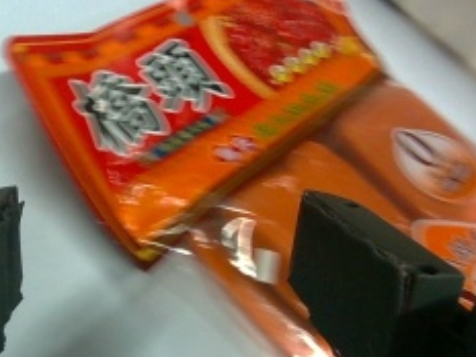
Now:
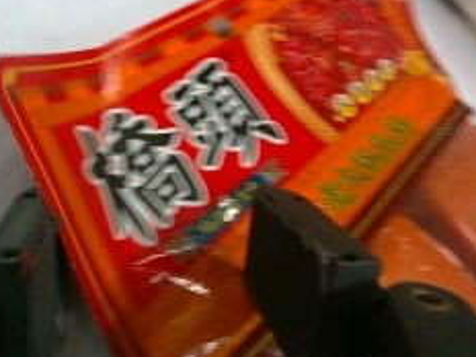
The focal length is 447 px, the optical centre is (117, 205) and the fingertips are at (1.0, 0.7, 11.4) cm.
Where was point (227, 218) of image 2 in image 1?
[183, 143]
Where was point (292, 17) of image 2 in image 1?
[240, 11]
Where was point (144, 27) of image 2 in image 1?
[124, 18]
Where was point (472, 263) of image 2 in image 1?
[369, 174]
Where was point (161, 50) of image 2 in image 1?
[135, 32]
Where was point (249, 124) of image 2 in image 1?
[202, 83]
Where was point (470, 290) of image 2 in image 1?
[365, 191]
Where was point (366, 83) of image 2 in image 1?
[300, 58]
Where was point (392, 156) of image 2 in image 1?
[315, 107]
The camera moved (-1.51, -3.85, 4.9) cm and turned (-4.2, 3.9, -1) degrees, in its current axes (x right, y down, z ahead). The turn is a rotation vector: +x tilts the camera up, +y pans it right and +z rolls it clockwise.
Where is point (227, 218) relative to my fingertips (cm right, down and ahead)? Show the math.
Match in image 1: (183, 143)
Lens distortion: small
With the camera's turn undone = (183, 143) rotated by (4.2, -3.9, 1) degrees = (154, 111)
Parallax in y = 111 − 218 = -107 px
Pixels from centre = 111 − 205 = -94 px
Depth = (focal length × move down − pixels from centre × move ahead) ÷ parallax = (447 × (-3.85) − (-94) × 4.9) ÷ (-107) = (-1720.95 − (-460.6)) ÷ (-107) = -1260.35 ÷ (-107) = 11.8 cm
Right of the camera = (x − centre x) × depth ÷ focal length = (227 − 117) × 11.8 ÷ 447 = 2.9 cm
Down from the camera = (y − centre y) × depth ÷ focal length = (218 − 205) × 11.8 ÷ 447 = 0.3 cm
From the fingertips = (right, down, depth) − fingertips = (2.9, 0.3, 11.8) − (1.0, 0.7, 11.4) = (1.9, -0.4, 0.4) cm
Is that point where the fingertips would close? maybe
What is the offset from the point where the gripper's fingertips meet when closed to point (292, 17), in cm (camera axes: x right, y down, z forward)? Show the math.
Match in image 1: (240, 11)
Lens distortion: small
With the camera's turn undone = (240, 11) rotated by (4.2, -3.9, 1) degrees = (215, -24)
Parallax in x = 215 − 292 = -77 px
Pixels from centre = 215 − 117 = 98 px
Depth = (focal length × move right − pixels from centre × move ahead) ÷ parallax = (447 × (-1.51) − 98 × 4.9) ÷ (-77) = (-674.97 − 480.2) ÷ (-77) = -1155.17 ÷ (-77) = 15.0 cm
Right of the camera = (x − centre x) × depth ÷ focal length = (292 − 117) × 15.0 ÷ 447 = 5.9 cm
Down from the camera = (y − centre y) × depth ÷ focal length = (17 − 205) × 15.0 ÷ 447 = -6.3 cm
From the fingertips = (right, down, depth) − fingertips = (5.9, -6.3, 15.0) − (1.0, 0.7, 11.4) = (4.9, -7.0, 3.6) cm
Is that point where the fingertips would close? no
